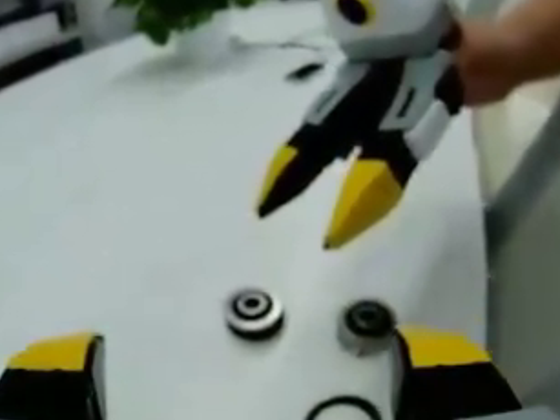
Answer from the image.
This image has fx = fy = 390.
**Is the camera more than 15cm away from pixel (19, 342)? Answer yes or no.**
yes

**Distance of pixel (150, 231) from the lens?**
37.6cm

**Please determine whether pixel (37, 66) is closer to the camera than pixel (458, 296). Answer yes or no.**
no

**Tell me if pixel (68, 327) is nearer to the camera than 60cm. Answer yes or no.**
yes

